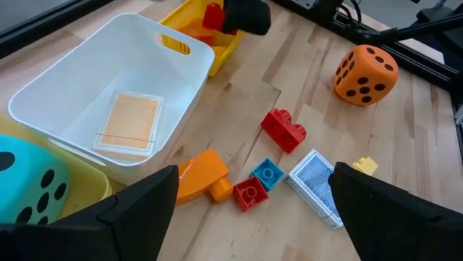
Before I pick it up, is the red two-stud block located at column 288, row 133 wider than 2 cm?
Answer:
Yes.
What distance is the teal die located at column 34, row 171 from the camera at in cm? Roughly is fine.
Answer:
Depth: 19 cm.
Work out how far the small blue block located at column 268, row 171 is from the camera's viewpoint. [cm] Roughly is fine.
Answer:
It's about 31 cm away.
